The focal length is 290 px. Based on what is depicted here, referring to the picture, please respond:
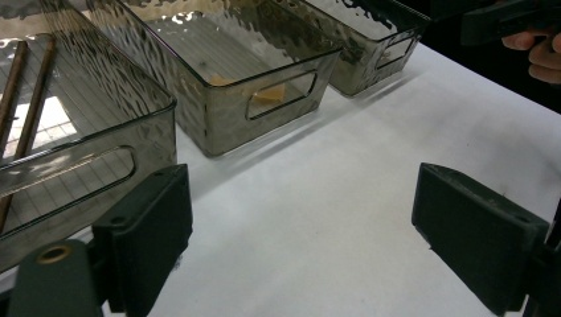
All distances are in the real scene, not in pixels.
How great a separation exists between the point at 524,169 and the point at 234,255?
0.350 metres

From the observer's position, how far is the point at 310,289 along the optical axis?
0.634ft

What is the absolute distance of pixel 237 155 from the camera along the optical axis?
26.0 centimetres

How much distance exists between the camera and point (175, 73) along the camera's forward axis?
224mm

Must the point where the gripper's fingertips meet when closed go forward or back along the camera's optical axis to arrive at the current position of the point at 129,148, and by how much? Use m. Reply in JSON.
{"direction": "forward", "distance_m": 0.058}

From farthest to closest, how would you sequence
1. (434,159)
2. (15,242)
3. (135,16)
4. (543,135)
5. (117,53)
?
(543,135), (434,159), (135,16), (117,53), (15,242)

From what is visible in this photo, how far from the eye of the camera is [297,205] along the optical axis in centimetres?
23.7

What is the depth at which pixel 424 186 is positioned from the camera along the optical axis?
9.0cm

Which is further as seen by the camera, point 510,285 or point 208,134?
point 208,134

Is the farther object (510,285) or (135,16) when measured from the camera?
(135,16)

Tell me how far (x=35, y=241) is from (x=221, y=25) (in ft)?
1.122

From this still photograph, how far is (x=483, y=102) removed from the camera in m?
0.423

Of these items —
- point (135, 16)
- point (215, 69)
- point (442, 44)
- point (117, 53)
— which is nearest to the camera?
point (117, 53)

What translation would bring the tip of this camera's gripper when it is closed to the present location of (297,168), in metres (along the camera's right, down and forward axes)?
(0.006, 0.003, 0.151)

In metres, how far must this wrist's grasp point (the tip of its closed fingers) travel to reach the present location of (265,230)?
0.116

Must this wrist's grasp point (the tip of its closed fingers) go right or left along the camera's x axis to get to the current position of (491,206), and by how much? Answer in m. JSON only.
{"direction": "right", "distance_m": 0.041}

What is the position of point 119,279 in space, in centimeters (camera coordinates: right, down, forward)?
(-3.5, 2.7, 6.3)

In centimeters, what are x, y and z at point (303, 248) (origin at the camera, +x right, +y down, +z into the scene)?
(1.8, 6.7, 21.2)

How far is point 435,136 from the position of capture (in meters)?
0.341

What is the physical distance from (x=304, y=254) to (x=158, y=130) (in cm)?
13.3

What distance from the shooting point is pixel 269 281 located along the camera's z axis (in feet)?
0.628

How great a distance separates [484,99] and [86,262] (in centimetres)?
52.4

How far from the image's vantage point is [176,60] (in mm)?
213

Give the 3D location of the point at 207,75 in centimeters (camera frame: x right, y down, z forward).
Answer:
(-8.2, -9.4, 32.6)

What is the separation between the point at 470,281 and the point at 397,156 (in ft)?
0.793

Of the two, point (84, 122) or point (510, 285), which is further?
point (84, 122)

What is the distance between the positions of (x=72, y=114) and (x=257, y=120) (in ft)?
0.533
